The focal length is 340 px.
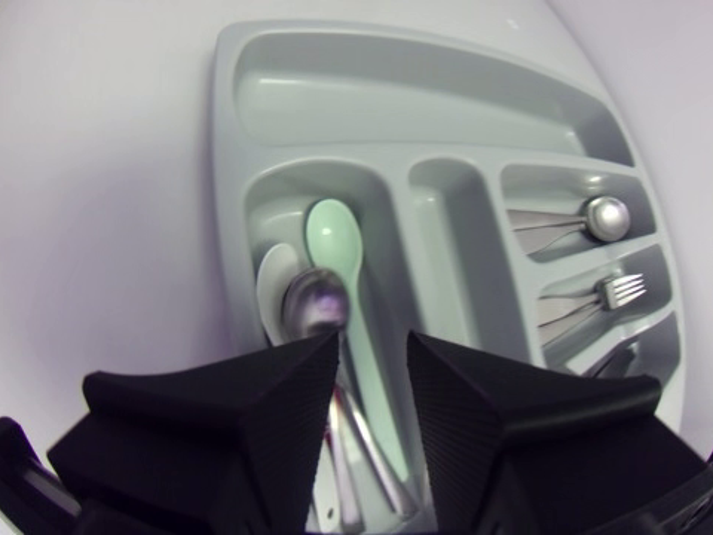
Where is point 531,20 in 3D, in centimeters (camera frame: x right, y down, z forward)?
(26.0, -37.5, 35.9)

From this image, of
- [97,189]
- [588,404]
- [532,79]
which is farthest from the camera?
[532,79]

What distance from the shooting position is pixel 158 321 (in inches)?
4.85

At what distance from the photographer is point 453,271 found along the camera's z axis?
0.547 ft

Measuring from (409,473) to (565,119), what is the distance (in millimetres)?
334

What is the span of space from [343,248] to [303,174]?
38 mm

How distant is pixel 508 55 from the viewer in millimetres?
186

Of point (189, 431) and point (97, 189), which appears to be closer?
point (189, 431)

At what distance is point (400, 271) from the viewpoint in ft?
0.430

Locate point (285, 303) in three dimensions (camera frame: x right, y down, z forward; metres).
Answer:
(-0.028, 0.015, 0.132)

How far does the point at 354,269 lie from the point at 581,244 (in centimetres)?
20.7

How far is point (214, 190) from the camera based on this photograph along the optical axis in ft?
0.378

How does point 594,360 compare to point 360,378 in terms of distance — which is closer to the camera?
point 360,378

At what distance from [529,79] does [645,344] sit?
0.274m

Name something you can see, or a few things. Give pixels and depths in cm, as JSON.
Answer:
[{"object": "metal spoon", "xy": [314, 302], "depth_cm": 13.0}, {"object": "pale green spoon", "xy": [334, 240], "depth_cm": 15.0}]

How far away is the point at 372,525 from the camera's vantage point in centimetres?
12.9

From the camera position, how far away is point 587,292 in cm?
22.9

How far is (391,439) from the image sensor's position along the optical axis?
5.60 inches
